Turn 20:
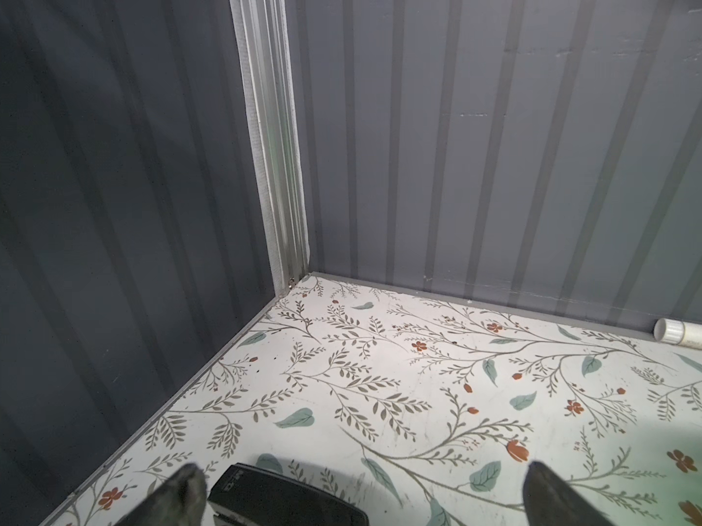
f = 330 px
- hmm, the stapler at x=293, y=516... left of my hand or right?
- left
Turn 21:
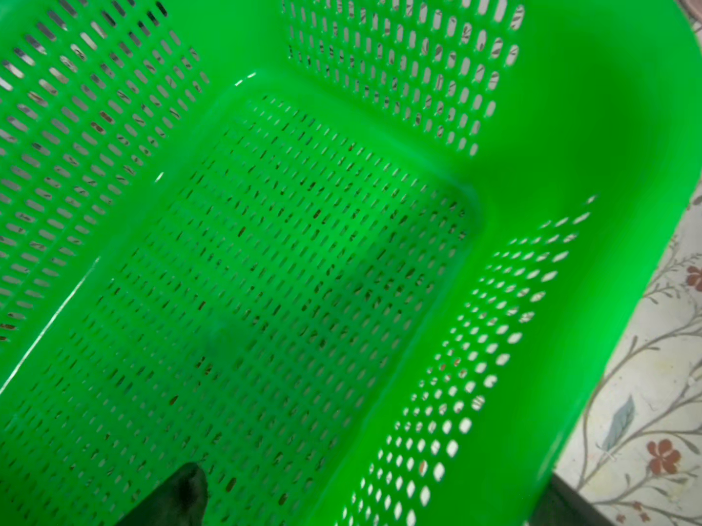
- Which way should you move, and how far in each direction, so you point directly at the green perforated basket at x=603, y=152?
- right by 8.3 centimeters, then up by 7.7 centimeters
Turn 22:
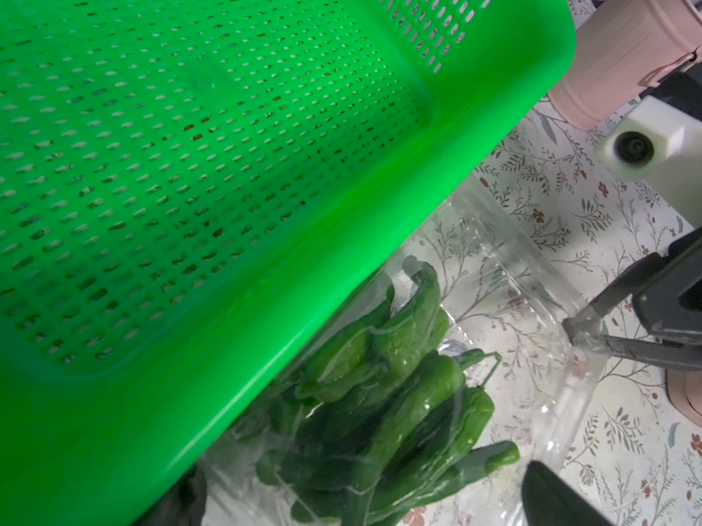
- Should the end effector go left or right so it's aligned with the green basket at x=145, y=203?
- left
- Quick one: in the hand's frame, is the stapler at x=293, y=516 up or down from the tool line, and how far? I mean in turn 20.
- down by 8.9 centimeters
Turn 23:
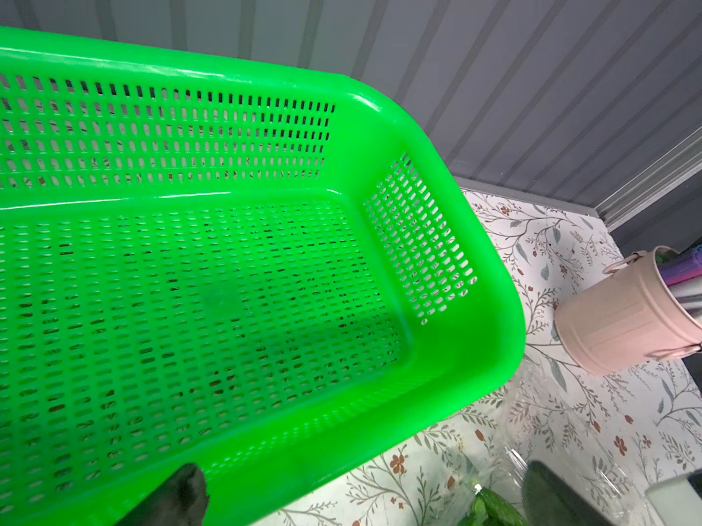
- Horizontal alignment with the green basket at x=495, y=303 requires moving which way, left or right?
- right
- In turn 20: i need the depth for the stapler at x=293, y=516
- 17.3 centimeters
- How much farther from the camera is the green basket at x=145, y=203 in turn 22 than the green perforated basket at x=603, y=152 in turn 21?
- 5.1 centimeters
